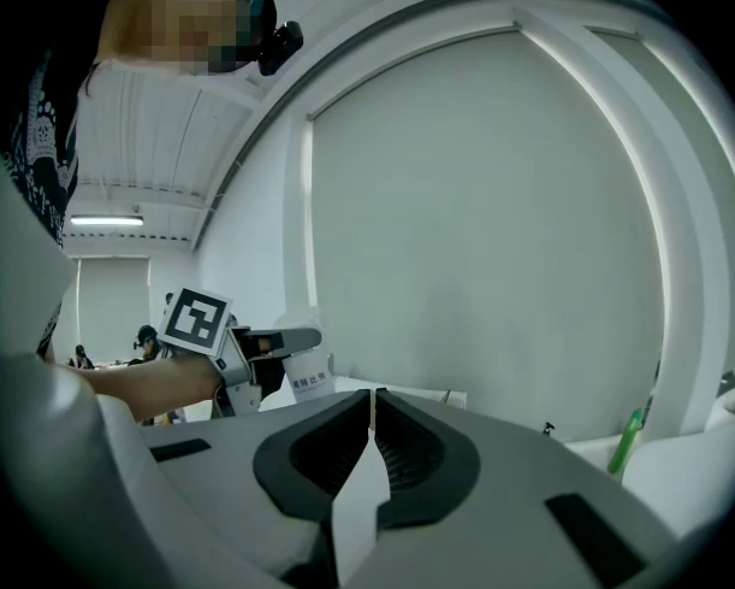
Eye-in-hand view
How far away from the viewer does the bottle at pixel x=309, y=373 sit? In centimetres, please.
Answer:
I'd estimate 23.6 centimetres.
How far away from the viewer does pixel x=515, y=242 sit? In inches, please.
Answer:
19.0 inches, roughly.
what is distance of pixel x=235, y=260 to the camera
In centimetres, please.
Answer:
Roughly 137.5 centimetres.
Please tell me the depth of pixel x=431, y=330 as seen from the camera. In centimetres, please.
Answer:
65.6 centimetres from the camera.
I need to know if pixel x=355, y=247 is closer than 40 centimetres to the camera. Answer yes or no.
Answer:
No
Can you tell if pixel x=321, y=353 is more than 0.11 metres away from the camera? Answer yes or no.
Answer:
Yes
